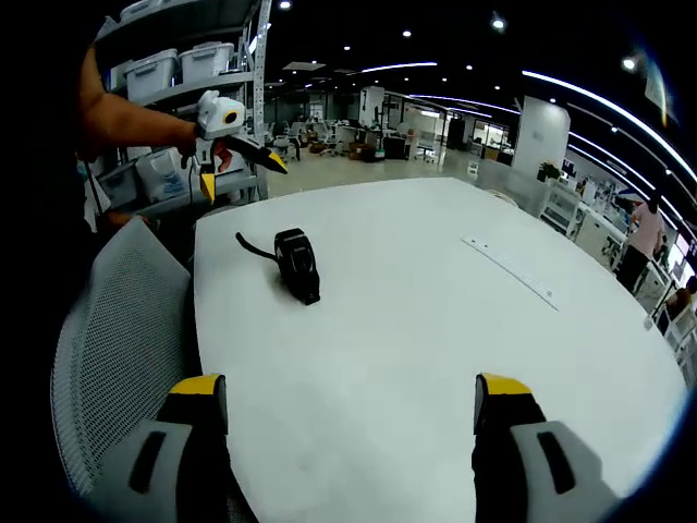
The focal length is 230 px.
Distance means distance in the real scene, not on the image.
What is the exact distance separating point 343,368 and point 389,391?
0.06 m

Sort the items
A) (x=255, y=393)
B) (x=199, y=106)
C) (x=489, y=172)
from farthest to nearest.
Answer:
(x=489, y=172), (x=199, y=106), (x=255, y=393)

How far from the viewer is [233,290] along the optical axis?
1.118 feet

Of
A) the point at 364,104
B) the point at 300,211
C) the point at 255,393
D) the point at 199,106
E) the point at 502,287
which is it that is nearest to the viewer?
the point at 255,393

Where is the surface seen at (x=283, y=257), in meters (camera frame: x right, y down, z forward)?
(-0.099, -0.018, 0.325)

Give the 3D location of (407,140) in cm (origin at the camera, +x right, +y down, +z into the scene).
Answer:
(130.0, -299.7, 460.7)

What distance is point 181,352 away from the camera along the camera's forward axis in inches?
9.79

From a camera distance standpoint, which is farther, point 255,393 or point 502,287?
point 502,287

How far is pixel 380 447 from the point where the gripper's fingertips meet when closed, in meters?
0.13

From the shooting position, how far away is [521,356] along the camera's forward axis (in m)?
0.26

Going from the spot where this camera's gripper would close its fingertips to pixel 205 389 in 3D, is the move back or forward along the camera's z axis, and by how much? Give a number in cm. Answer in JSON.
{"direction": "back", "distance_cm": 4.4}

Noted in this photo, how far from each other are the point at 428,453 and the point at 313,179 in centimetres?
354.4

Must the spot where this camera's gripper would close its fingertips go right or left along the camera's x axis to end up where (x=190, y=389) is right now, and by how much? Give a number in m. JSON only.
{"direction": "left", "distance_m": 0.080}

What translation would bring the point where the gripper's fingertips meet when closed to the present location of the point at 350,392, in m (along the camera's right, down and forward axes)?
(-0.006, 0.073, 0.102)

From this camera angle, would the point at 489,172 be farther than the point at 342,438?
Yes

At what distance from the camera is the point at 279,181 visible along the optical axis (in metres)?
3.19

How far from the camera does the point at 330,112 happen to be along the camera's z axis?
16.924ft

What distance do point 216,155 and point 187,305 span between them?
0.27 meters

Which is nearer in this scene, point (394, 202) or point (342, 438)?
point (342, 438)

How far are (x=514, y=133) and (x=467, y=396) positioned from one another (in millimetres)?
6243

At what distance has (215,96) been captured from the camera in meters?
0.25

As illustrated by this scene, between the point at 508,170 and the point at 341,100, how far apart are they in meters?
5.96

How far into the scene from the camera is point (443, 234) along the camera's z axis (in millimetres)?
529

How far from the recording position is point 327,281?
37.1 centimetres

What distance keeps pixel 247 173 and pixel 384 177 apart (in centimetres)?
288.3

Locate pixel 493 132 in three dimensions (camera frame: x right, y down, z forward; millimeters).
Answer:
(3626, -3501, 4259)

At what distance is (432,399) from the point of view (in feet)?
0.72
